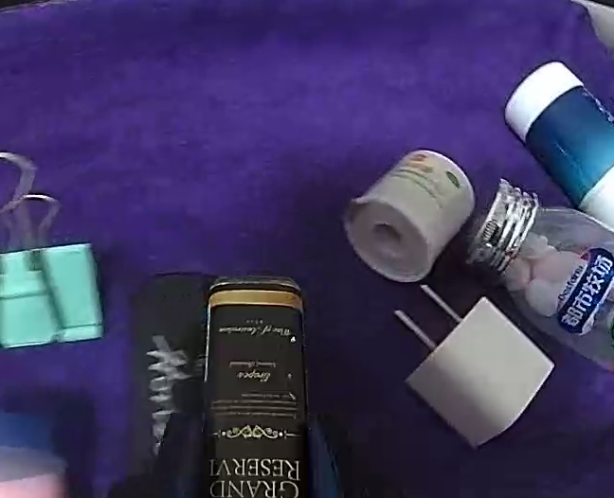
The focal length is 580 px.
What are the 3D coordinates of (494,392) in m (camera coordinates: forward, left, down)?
(0.140, -0.048, 0.036)

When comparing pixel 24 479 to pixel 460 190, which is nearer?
pixel 24 479

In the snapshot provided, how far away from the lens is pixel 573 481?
153 mm

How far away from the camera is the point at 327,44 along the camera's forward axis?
0.22 metres

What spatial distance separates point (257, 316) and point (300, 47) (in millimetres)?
131

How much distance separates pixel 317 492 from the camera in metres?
0.10

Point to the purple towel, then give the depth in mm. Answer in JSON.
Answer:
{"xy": [224, 98], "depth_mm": 209}

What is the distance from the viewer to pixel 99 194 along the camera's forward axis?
178 mm

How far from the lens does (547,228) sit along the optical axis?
6.48 inches

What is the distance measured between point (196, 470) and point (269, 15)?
171 mm

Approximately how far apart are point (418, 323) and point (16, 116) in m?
0.15

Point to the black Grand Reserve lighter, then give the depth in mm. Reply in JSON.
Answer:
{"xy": [251, 437], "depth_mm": 114}

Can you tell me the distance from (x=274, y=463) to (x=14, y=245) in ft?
0.35

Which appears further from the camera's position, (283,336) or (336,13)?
(336,13)

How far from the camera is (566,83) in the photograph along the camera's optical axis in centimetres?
20.5

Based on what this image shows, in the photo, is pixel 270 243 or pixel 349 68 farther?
pixel 349 68

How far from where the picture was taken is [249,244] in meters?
0.18

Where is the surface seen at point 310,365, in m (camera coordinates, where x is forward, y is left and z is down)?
(0.161, -0.001, 0.033)

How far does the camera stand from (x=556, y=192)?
217 millimetres
